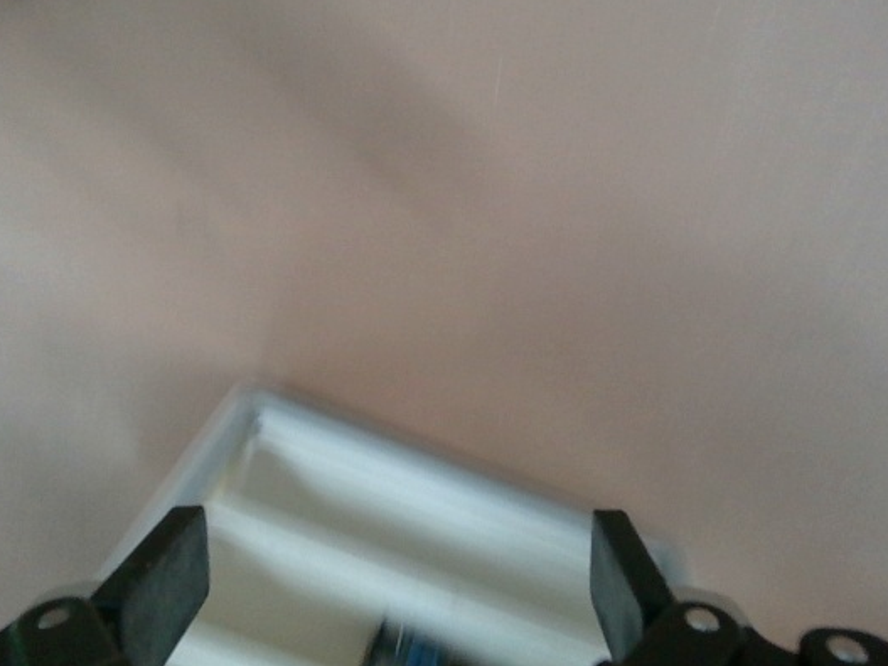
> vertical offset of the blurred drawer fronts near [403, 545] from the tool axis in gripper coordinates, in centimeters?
Down by 10.8 centimeters.
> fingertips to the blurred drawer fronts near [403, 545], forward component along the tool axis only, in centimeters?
Roughly 22.5 centimeters.
